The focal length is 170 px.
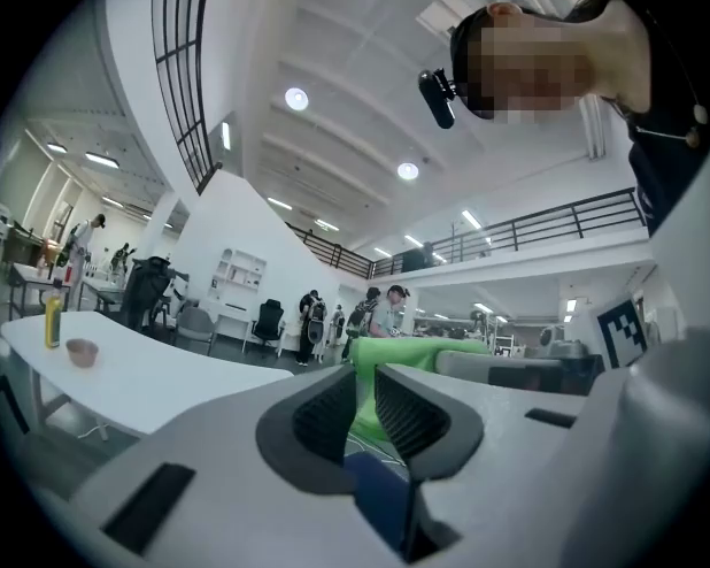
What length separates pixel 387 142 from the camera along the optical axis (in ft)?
11.842

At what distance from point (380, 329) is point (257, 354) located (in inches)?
95.34

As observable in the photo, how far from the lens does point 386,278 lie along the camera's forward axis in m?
5.102

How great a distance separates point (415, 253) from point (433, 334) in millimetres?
2166

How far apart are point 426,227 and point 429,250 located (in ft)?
3.650

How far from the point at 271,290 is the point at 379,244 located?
3981mm

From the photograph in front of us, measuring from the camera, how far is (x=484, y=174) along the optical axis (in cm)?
323.3

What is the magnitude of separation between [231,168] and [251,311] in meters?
4.231

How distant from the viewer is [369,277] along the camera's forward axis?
6.122 metres

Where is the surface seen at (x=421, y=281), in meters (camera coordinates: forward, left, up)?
(4.062, -1.611, 0.068)

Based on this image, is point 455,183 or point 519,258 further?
point 455,183

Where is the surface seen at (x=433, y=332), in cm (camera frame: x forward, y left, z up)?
(354.9, -172.8, -108.6)

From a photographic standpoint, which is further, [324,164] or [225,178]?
[324,164]

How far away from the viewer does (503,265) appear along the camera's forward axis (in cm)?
248.8

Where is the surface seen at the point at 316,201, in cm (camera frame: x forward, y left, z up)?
(574.4, 137.9, 291.5)

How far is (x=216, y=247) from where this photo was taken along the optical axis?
2777 millimetres

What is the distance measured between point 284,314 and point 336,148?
4465 mm

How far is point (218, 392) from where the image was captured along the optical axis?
438 mm

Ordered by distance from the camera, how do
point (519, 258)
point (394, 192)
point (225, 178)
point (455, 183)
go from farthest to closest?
point (394, 192) > point (455, 183) > point (225, 178) > point (519, 258)

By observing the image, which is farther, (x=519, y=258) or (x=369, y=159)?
(x=369, y=159)

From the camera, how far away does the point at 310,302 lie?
11.796ft

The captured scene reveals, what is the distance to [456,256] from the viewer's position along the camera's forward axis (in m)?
3.386

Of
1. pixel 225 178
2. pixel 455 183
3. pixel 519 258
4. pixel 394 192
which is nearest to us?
pixel 519 258
